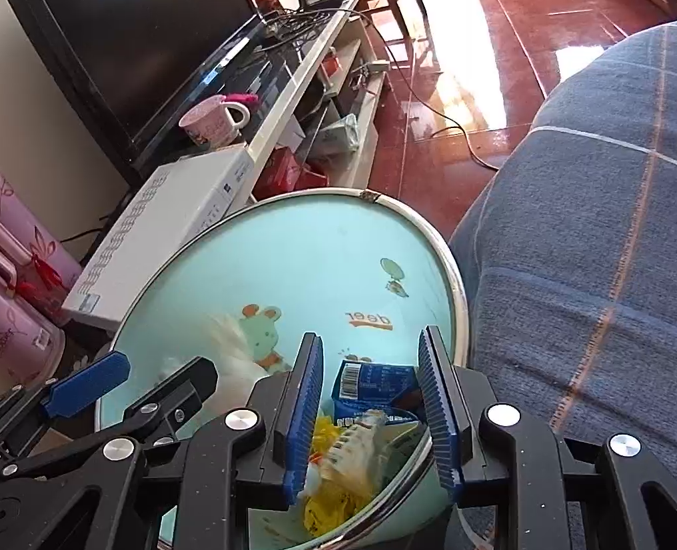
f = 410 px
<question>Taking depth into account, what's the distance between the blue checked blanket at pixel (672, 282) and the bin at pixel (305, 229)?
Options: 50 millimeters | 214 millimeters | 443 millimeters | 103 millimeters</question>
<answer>214 millimeters</answer>
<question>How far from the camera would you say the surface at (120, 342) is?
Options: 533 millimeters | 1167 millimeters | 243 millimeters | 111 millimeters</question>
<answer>243 millimeters</answer>
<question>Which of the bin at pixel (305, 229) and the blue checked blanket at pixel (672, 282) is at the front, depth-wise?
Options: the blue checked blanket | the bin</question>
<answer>the blue checked blanket</answer>
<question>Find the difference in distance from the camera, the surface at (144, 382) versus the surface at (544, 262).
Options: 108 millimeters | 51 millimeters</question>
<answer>108 millimeters</answer>
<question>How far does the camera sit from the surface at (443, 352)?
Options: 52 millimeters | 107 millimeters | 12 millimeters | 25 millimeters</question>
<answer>107 millimeters</answer>
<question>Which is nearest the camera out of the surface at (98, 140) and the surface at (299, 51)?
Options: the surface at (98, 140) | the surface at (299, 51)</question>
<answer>the surface at (98, 140)</answer>
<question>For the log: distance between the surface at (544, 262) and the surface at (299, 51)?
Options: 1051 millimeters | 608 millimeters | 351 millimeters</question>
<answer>1051 millimeters</answer>
